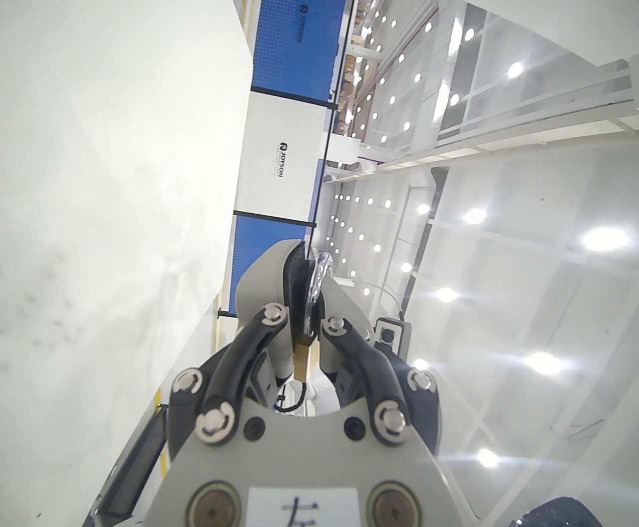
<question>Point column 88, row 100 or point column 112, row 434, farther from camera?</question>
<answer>point column 112, row 434</answer>
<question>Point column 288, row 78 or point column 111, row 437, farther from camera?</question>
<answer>point column 288, row 78</answer>
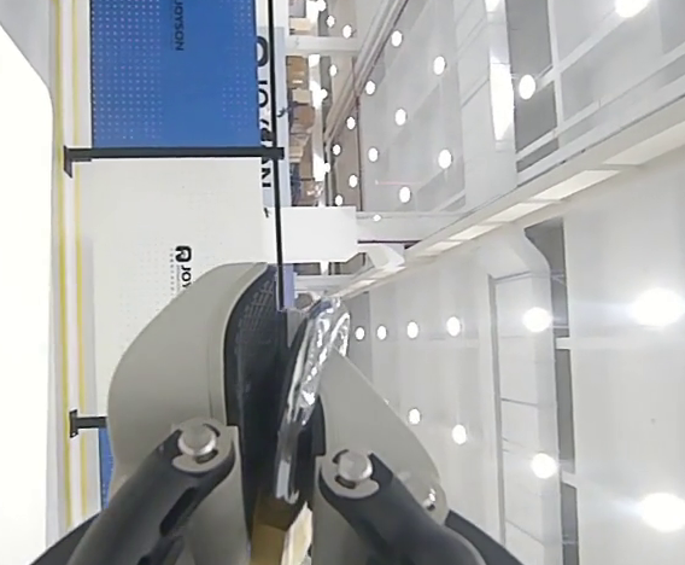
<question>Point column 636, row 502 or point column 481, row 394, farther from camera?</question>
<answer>point column 481, row 394</answer>
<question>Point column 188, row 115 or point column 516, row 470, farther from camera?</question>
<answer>point column 516, row 470</answer>
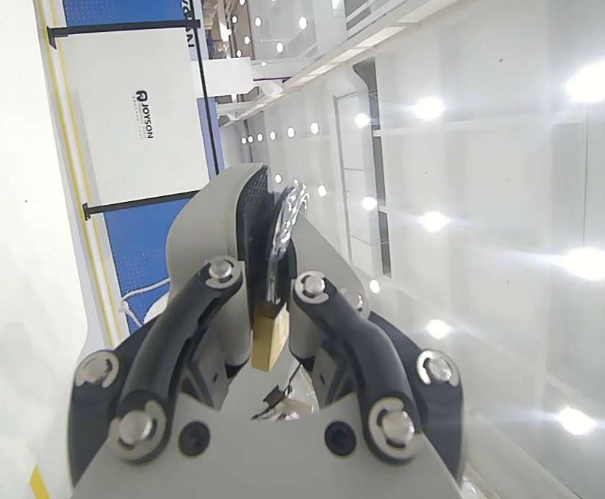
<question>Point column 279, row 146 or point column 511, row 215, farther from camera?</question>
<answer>point column 279, row 146</answer>
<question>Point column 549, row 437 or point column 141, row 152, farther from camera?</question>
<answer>point column 549, row 437</answer>
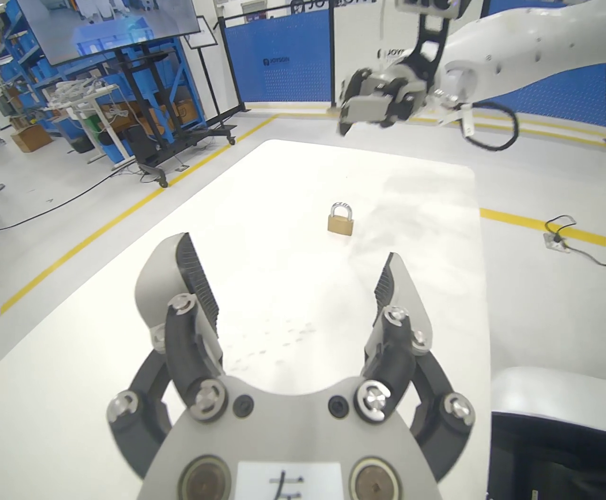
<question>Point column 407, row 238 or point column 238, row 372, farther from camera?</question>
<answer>point column 407, row 238</answer>
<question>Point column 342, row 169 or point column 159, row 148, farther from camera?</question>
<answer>point column 159, row 148</answer>
